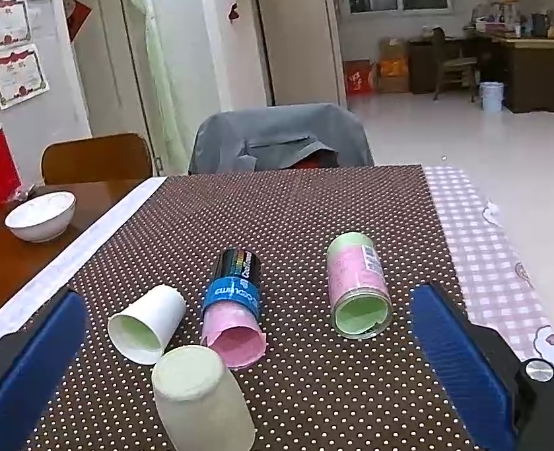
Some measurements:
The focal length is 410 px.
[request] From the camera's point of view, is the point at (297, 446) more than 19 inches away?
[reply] no
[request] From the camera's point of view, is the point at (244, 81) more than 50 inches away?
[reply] yes
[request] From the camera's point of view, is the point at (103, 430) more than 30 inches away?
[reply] no
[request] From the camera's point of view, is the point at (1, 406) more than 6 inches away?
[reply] no
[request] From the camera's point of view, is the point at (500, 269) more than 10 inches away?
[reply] yes
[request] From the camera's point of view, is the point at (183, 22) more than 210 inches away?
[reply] no
